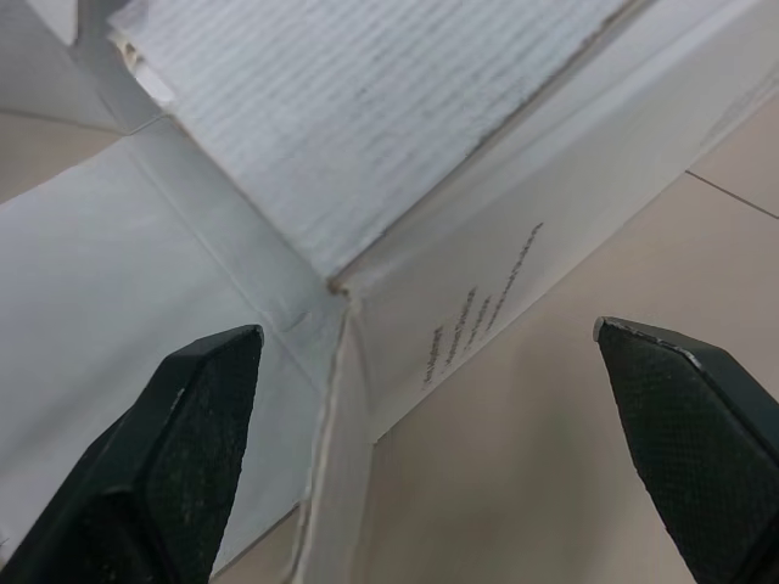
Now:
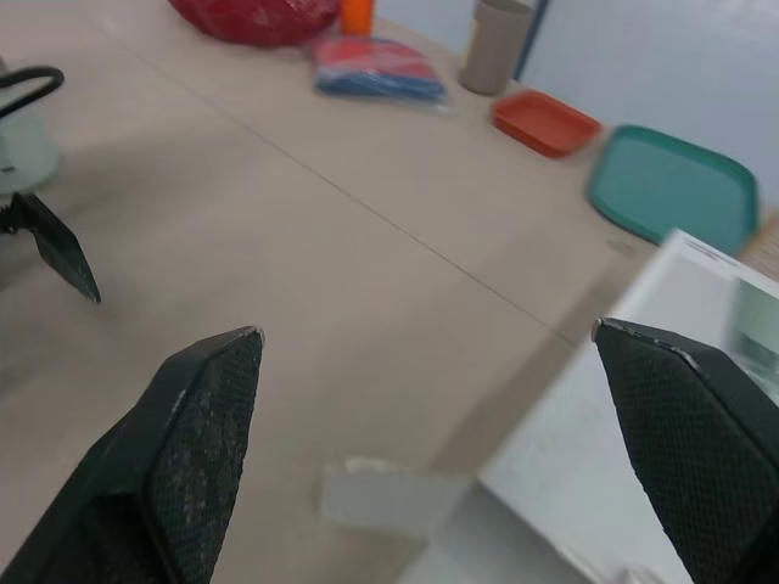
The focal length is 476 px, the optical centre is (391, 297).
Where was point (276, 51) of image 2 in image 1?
out of view
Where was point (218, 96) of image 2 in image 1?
out of view
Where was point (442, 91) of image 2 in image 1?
out of view
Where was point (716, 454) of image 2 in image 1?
on the gripper
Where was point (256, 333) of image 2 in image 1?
on the gripper
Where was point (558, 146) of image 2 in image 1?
out of view
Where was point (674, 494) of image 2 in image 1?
on the gripper
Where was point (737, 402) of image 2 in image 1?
on the gripper
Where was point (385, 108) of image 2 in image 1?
out of view
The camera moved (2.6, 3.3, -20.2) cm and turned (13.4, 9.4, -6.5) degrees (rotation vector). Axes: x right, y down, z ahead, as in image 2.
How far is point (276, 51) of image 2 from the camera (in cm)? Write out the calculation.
Match in image 1: out of view, so can't triangulate
Estimated depth ≈ 61.1 cm
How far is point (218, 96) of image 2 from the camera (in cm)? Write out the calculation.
Match in image 1: out of view, so can't triangulate
Estimated depth ≈ 50.7 cm
